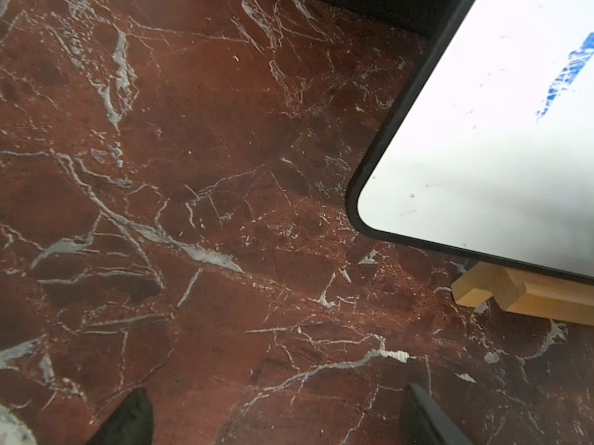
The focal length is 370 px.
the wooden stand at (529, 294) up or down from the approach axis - Down
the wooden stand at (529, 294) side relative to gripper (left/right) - Right
